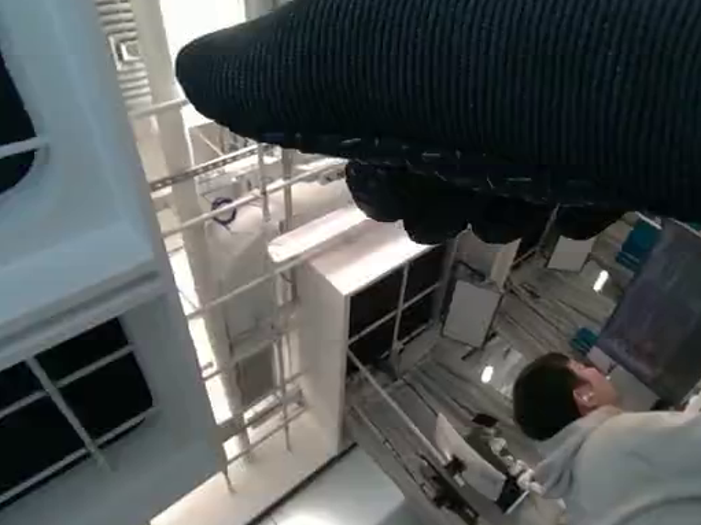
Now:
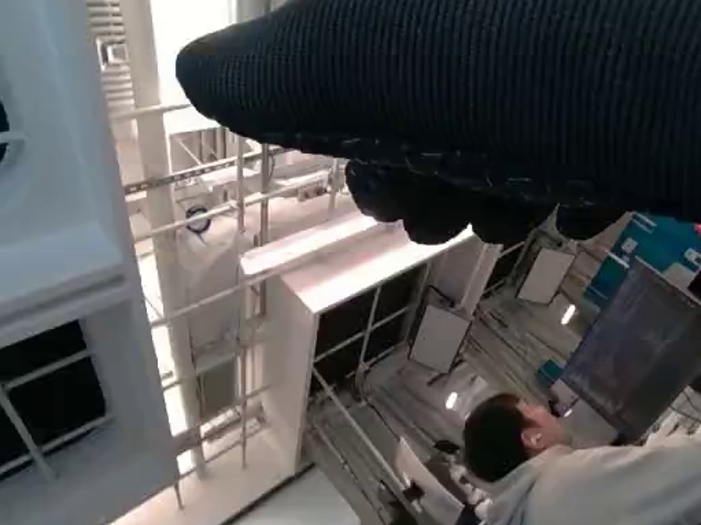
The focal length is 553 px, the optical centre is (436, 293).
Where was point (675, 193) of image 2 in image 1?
on the gripper
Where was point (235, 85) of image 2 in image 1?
on the gripper
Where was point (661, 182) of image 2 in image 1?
on the gripper
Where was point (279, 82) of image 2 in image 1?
on the gripper
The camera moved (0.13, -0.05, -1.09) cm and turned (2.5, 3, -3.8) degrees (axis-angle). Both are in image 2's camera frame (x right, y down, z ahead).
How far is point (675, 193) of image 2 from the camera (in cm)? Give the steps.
Match in image 1: it moves with the camera, so can't triangulate
Depth by eye ≈ 6.1 cm
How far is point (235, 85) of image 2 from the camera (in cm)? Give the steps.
Match in image 1: it moves with the camera, so can't triangulate
Depth by eye ≈ 8.1 cm
